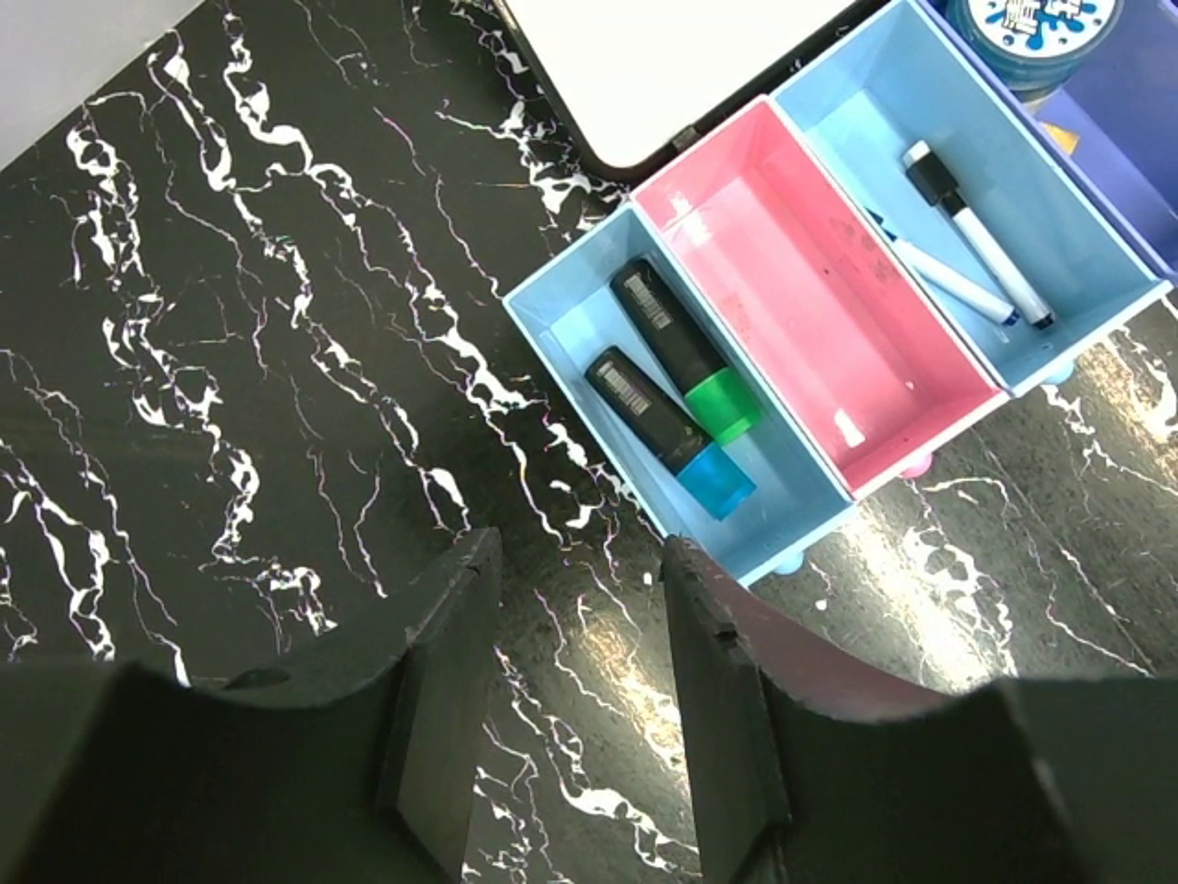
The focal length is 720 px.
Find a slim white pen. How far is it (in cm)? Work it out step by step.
Pixel: (926, 170)
Edge pixels: (909, 150), (1049, 324)
Span in the image = sqrt((1049 - 909)^2 + (324 - 150)^2) = 223 px
True span ≈ 11.0 cm
Depth = focal length * true span / span in the image = 720 * 11.0 / 223 = 35.5 cm
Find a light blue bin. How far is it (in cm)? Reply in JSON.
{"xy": [565, 312], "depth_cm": 39.2}
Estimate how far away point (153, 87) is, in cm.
44.3
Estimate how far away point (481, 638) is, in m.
0.117
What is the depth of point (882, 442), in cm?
36.5
